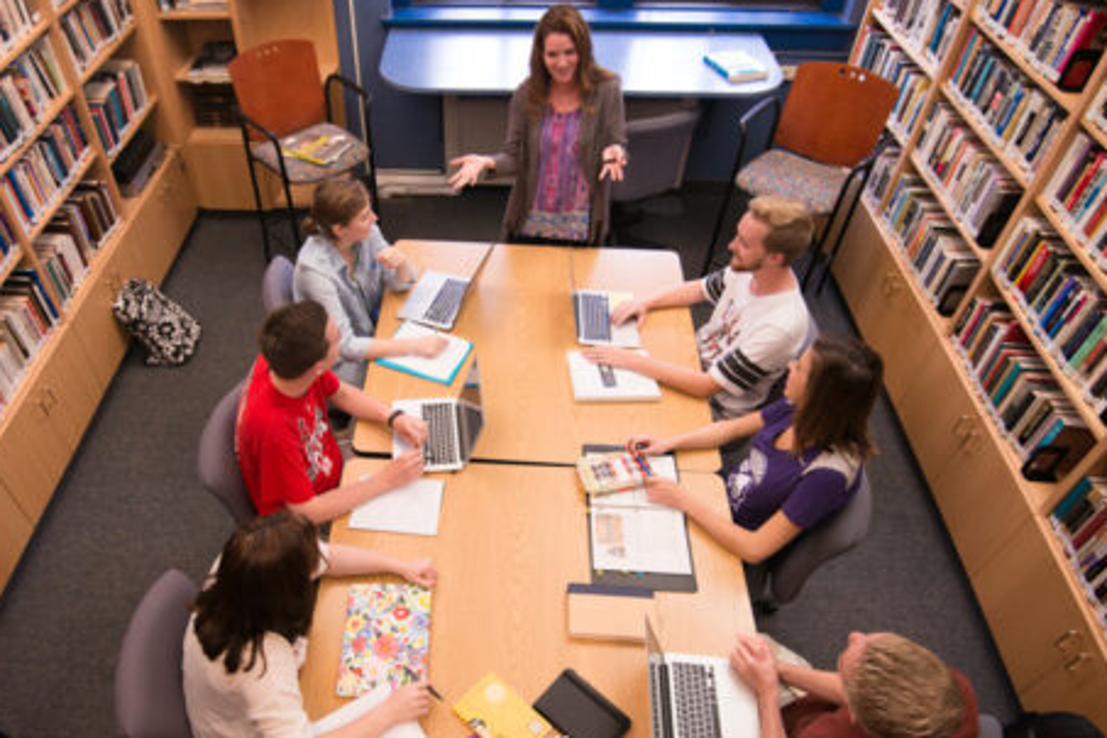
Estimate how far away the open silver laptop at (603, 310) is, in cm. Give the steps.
Endpoints: (575, 325), (637, 325)
Physical size ≈ 22.1 cm
Apparent size = 637 − 575 = 62 px
Focal length ≈ 750 px
Distance = focal length × physical size / apparent size = 750 × 22.1 / 62 = 267.3 cm
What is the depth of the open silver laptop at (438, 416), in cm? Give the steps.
Endpoints: (423, 399), (455, 472)
Physical size ≈ 23.7 cm
Apparent size = √((455 − 423)² + (472 − 399)²) = 80 px
Distance = focal length × physical size / apparent size = 750 × 23.7 / 80 = 222.2 cm
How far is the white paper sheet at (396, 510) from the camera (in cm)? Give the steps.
Endpoints: (348, 517), (439, 525)
Physical size ≈ 24.5 cm
Apparent size = √((439 − 348)² + (525 − 517)²) = 91 px
Distance = focal length × physical size / apparent size = 750 × 24.5 / 91 = 201.9 cm
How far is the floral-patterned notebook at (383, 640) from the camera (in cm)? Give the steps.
Endpoints: (359, 583), (359, 696)
Physical size ≈ 26.3 cm
Apparent size = 696 − 583 = 113 px
Distance = focal length × physical size / apparent size = 750 × 26.3 / 113 = 174.6 cm
